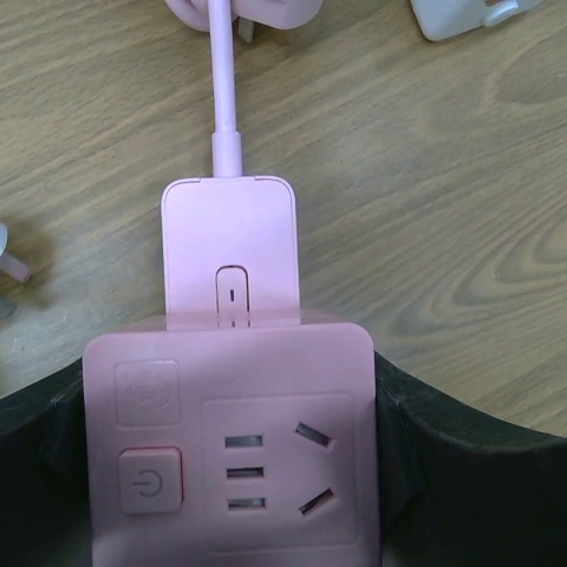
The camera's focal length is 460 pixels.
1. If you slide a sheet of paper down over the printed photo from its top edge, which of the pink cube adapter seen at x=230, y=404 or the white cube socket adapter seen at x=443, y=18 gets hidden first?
The white cube socket adapter.
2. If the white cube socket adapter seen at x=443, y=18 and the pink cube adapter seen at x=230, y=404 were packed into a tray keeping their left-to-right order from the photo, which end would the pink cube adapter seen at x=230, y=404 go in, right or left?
Left.
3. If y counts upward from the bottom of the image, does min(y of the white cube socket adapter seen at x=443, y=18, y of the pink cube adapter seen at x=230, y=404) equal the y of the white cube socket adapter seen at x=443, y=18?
No.
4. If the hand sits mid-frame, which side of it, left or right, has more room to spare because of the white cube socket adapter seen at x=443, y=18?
Left.
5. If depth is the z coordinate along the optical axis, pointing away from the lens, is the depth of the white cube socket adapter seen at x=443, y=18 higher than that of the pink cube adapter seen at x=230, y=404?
Yes.
